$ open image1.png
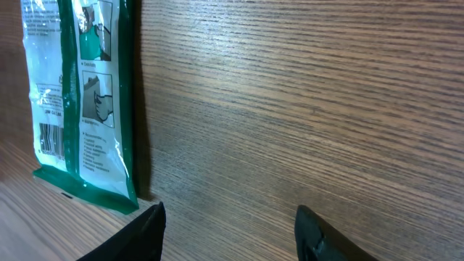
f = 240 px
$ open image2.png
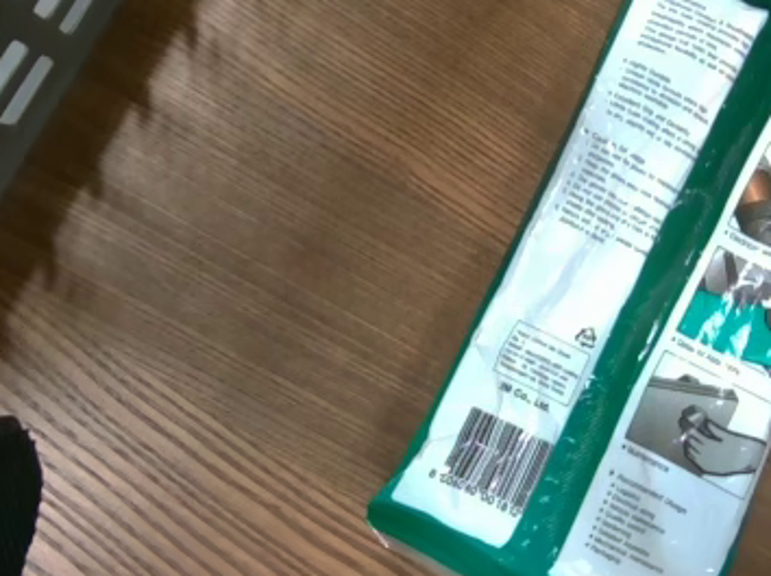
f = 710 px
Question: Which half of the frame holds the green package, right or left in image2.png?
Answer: right

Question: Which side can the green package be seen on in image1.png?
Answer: left

